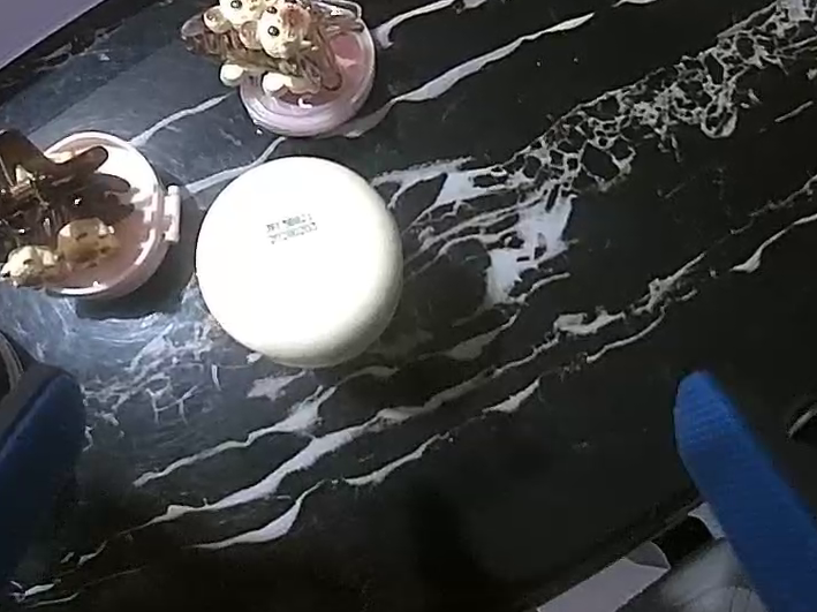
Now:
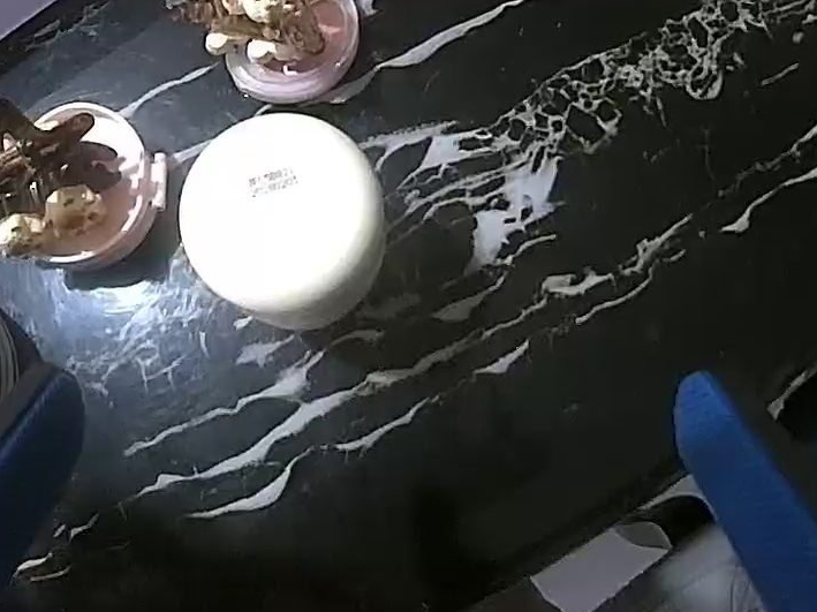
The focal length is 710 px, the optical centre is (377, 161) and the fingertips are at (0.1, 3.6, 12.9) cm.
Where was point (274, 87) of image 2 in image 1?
[289, 120]
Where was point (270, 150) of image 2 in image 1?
[288, 195]
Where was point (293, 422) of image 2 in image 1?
[304, 456]
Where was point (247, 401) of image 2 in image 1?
[258, 435]
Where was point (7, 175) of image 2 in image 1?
[19, 208]
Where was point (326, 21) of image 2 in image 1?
[343, 53]
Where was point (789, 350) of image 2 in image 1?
[802, 385]
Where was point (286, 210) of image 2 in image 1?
[303, 256]
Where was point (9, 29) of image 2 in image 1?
[20, 51]
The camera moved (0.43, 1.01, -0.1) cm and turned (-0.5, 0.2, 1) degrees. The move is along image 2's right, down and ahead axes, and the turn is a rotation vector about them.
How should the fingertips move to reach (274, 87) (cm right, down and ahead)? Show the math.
Match in image 1: (289, 120)
Lens distortion: small
With the camera's turn undone = (289, 120) rotated by (0.5, -0.2, -1) degrees = (286, 115)
Parallax in y = 115 - 87 = 28 px
Pixels from centre = 115 - 161 = -46 px
Depth = (focal length * move down - pixels from centre * move ahead) / parallax = (710 * 1.01 - (-46) * (-0.1)) / 28 = (717.1 - 4.6) / 28 = 712.5 / 28 = 25.4 cm
Right of the camera = (x - centre x) * depth / focal length = (274 - 377) * 25.4 / 710 = -3.7 cm
Down from the camera = (y - centre y) * depth / focal length = (87 - 161) * 25.4 / 710 = -2.6 cm
From the fingertips = (right, down, depth) - fingertips = (-3.7, -2.6, 25.4) - (0.1, 3.6, 12.9) = (-3.8, -6.2, 12.5) cm
Between the fingers? no
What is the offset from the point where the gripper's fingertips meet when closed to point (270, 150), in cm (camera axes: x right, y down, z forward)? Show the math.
Match in image 1: (288, 195)
Lens distortion: small
With the camera's turn undone = (288, 195) rotated by (0.5, -0.2, -1) degrees = (286, 190)
Parallax in y = 190 - 150 = 40 px
Pixels from centre = 190 - 161 = 29 px
Depth = (focal length * move down - pixels from centre * move ahead) / parallax = (710 * 1.01 - 29 * (-0.1)) / 40 = (717.1 - (-2.9)) / 40 = 720 / 40 = 18.0 cm
Right of the camera = (x - centre x) * depth / focal length = (270 - 377) * 18.0 / 710 = -2.7 cm
Down from the camera = (y - centre y) * depth / focal length = (150 - 161) * 18.0 / 710 = -0.3 cm
From the fingertips = (right, down, depth) - fingertips = (-2.7, -0.3, 18.0) - (0.1, 3.6, 12.9) = (-2.8, -3.9, 5.1) cm
Between the fingers? no
